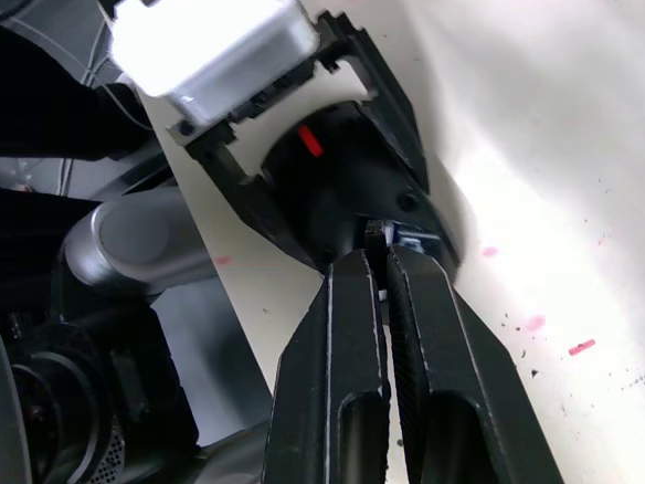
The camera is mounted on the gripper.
What's the camera depth reading for the spot at [575, 309], in cm? Leave out the unit.
Answer: 18.1
The spot at [461, 43] — depth, in cm? Leave out the unit.
Answer: 20.5
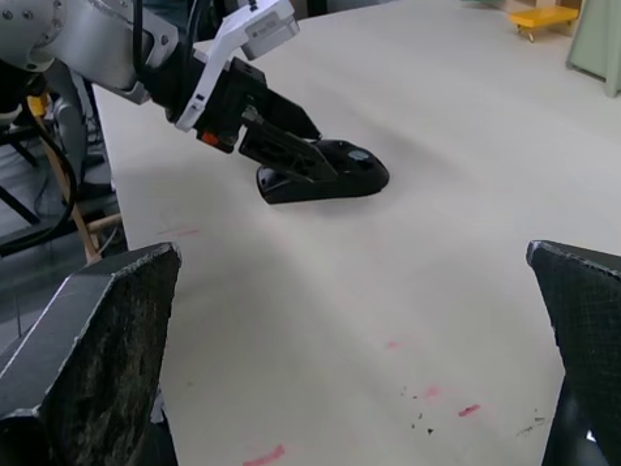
What's the camera depth reading for the spot at [101, 300], in cm? Leave out the unit.
Answer: 6.8
The spot at [11, 11] — depth, in cm? Leave out the unit.
Answer: 30.6
